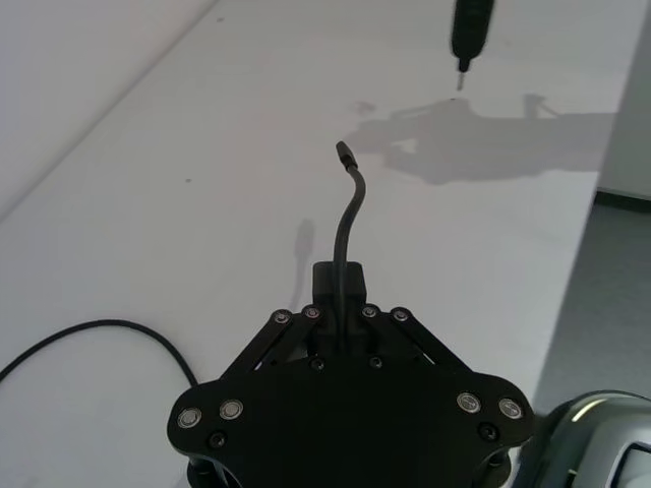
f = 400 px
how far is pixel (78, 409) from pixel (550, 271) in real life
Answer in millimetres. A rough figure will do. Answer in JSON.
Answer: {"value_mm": 345}
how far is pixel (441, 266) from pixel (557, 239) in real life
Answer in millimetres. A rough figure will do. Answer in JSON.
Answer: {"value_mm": 99}
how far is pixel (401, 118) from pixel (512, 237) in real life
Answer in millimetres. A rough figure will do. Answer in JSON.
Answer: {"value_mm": 178}
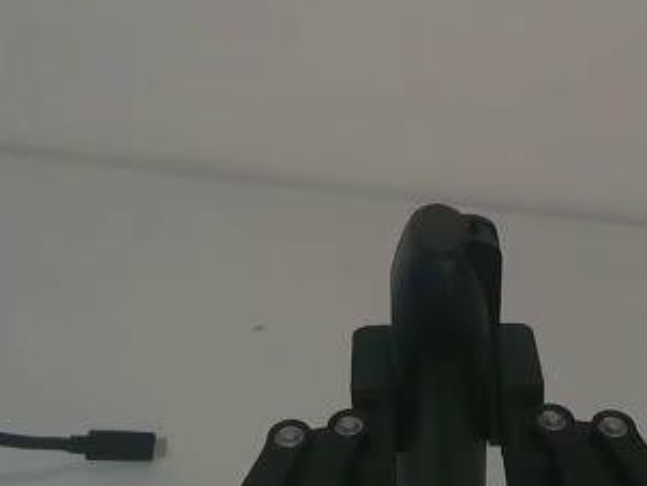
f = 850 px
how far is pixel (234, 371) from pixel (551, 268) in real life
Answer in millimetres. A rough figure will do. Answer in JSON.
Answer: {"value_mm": 173}
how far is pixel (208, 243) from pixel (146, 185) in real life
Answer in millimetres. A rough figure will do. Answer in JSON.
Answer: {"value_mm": 72}
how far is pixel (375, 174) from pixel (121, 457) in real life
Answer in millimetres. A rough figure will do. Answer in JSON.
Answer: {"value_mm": 264}
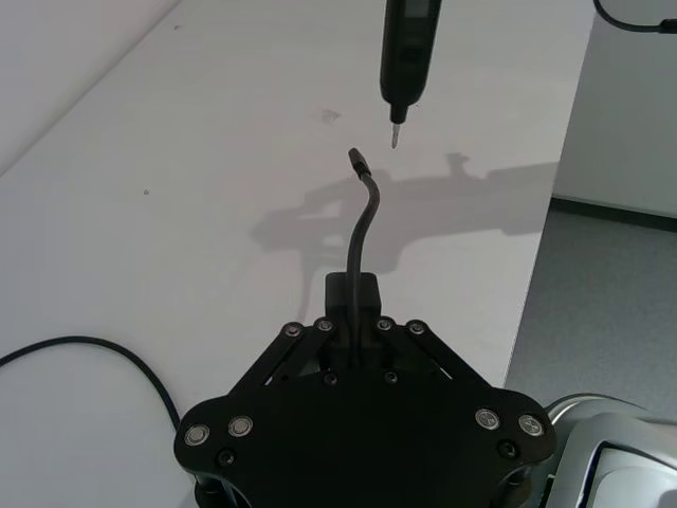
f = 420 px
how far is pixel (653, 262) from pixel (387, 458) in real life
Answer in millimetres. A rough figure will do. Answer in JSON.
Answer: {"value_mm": 1409}
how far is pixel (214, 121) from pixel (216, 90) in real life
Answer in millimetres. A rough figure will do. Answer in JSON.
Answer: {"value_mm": 66}
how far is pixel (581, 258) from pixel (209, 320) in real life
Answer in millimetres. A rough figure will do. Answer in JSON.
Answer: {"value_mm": 1190}
